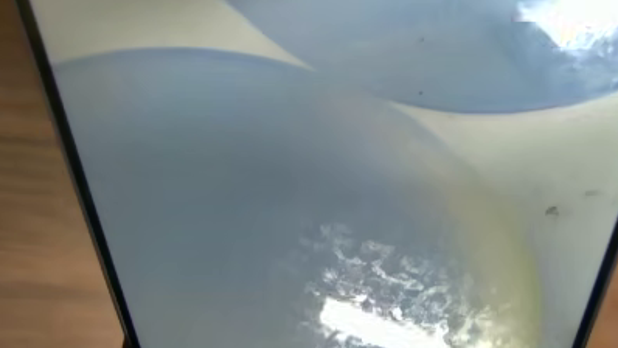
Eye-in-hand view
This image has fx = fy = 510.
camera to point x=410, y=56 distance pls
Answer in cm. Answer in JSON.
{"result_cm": 6.1}

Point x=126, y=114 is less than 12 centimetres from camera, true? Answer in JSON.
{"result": true}

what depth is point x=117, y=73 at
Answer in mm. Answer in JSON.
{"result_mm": 65}

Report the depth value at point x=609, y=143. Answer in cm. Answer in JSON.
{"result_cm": 6.3}

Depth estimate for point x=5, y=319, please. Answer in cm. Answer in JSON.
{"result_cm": 18.1}

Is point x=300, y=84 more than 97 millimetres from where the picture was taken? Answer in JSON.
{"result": false}

